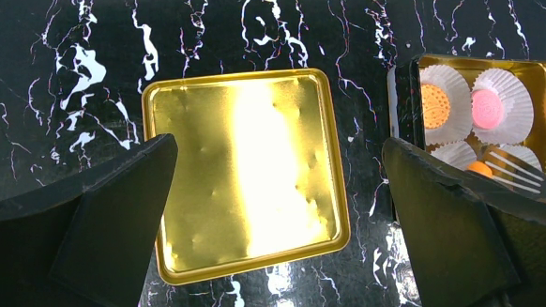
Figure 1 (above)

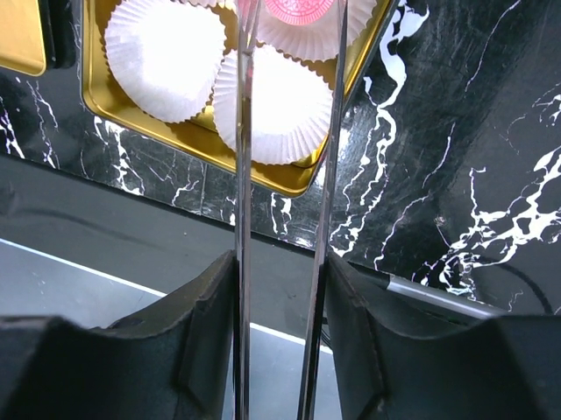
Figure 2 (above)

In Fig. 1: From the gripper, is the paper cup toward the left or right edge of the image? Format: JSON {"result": "right"}
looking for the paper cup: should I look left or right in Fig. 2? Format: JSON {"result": "left"}
